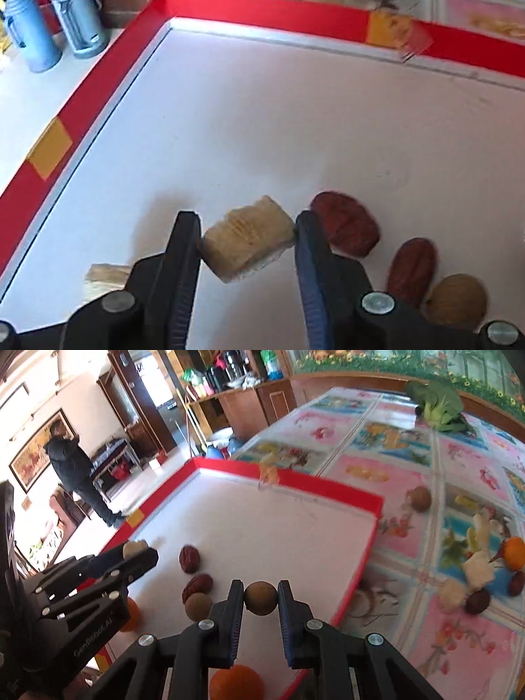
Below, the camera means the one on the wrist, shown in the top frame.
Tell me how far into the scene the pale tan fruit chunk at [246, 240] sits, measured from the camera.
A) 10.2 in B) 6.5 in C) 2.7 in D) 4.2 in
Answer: D
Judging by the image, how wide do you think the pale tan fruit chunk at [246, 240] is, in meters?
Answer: 0.017 m
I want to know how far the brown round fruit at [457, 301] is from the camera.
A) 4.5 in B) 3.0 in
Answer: A
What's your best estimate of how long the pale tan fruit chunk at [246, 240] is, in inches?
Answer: 1.0 in
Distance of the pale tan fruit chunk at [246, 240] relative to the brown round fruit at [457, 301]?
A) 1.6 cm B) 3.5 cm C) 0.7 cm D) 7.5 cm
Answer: D
